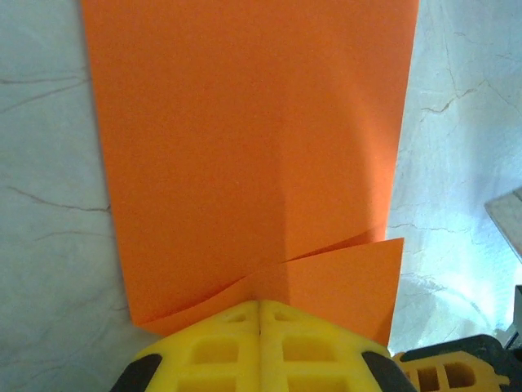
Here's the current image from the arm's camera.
The left/right gap between the gripper fingers and the thin bright orange paper sheet located at (250, 114) measures 0.2 cm left.
Along the tool axis, the thin bright orange paper sheet located at (250, 114) sits beyond the tool tip by 1.4 cm.
To be aimed dead at the thin bright orange paper sheet located at (250, 114), I should move in my camera view up.
